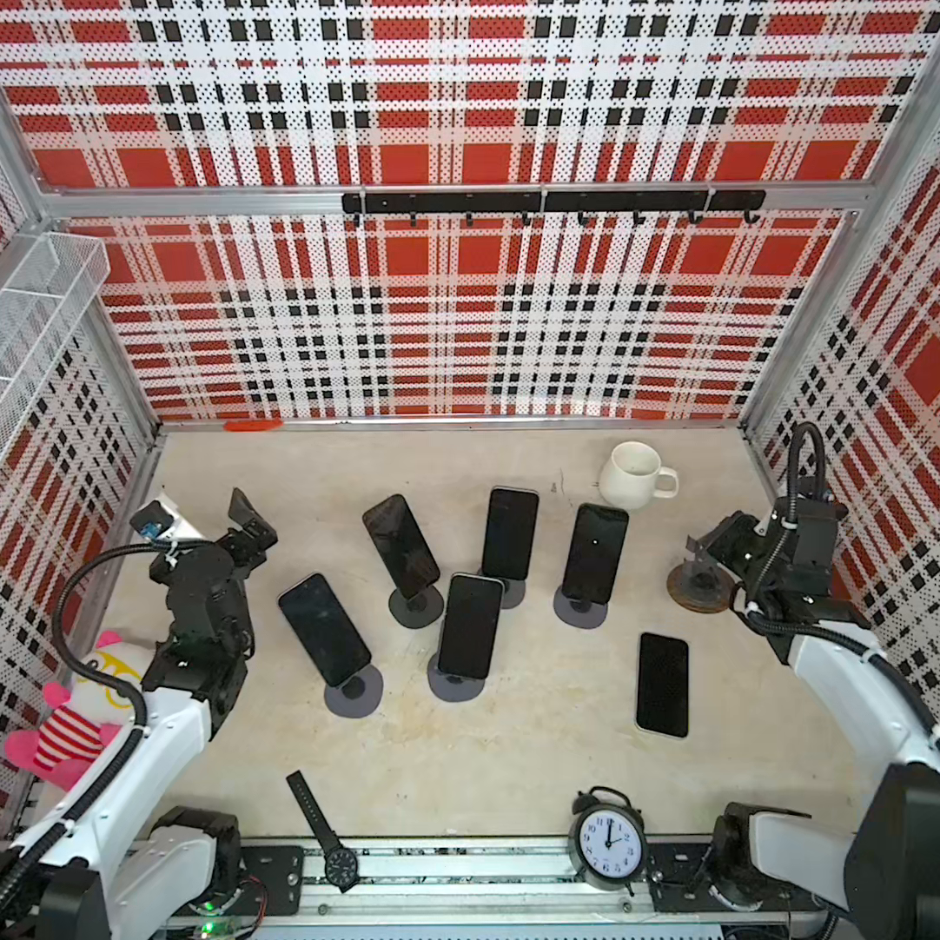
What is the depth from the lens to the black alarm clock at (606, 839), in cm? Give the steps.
True size ≈ 9.1 cm
Edges: (568, 832), (644, 846)
Apparent size = √((644 − 568)² + (846 − 832)²) = 77 px
Focal length ≈ 640 px
Depth = focal length × true size / apparent size = 640 × 9.1 / 77 = 75.6 cm
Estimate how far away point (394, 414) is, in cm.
127.8
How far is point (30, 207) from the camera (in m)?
0.895
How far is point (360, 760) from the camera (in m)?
0.845
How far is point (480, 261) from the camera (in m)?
1.024
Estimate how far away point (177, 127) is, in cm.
84.8
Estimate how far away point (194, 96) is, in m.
0.820
